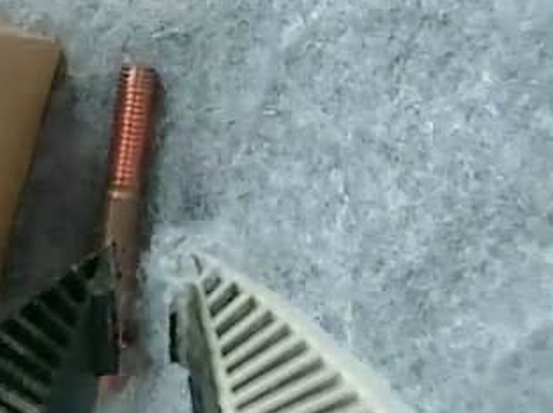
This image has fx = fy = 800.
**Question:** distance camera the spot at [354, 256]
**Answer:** I'd say 7.4in.

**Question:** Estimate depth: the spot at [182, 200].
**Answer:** 7.4in.

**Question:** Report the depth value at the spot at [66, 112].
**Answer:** Somewhere near 7.3in.

